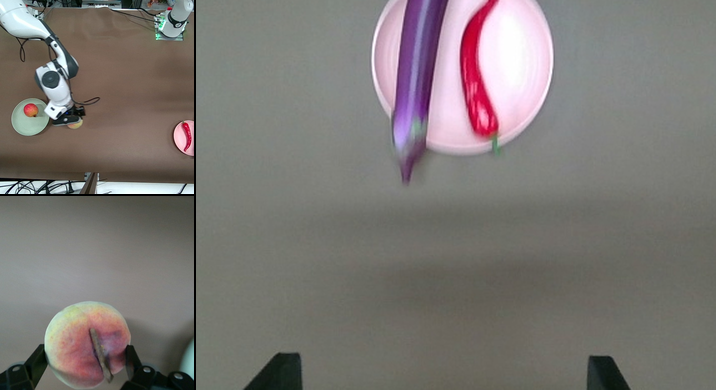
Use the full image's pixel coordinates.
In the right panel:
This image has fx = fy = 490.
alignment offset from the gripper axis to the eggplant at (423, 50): 4.7 cm to the left and 16.8 cm up
